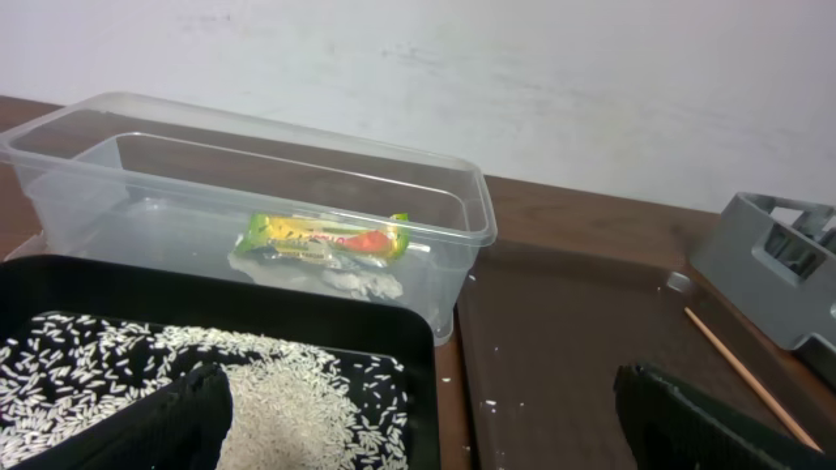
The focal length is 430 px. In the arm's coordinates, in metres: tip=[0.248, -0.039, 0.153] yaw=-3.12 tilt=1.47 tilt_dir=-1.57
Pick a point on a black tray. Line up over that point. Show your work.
Black tray: at (50, 282)
Where the gripper would land: below the image
Gap right in the image ≈ -0.210 m
Gap up in the image ≈ 0.150 m
Image right, in the arm's axes = (cos(yaw), sin(yaw)) = (cos(-3.12), sin(-3.12)) = (-1.000, -0.022)
Image up, in the arm's axes = (-sin(yaw), cos(yaw)) = (0.022, -1.000)
Move = gap right × image right + gap up × image up = -0.210 × (-1.000, -0.022) + 0.150 × (0.022, -1.000) = (0.213, -0.145) m
Target = tip + move = (0.248, -0.039) + (0.213, -0.145) = (0.461, -0.184) m
Distance to move = √(0.213² + (-0.145)²) = 0.258 m
Lined up before the move (within 0.02 m)? 0.258 ≥ 0.02, so no
